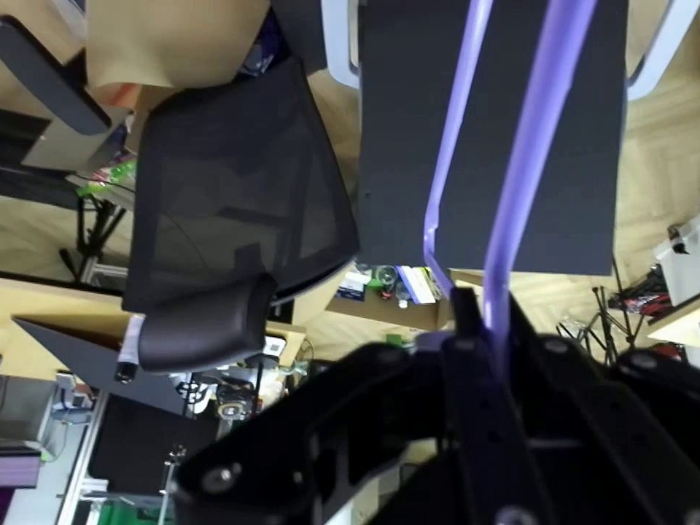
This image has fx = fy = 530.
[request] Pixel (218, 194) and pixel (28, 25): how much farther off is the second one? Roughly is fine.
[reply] 57 cm
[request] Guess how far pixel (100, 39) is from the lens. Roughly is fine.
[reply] 107 cm
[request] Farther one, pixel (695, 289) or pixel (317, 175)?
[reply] pixel (695, 289)
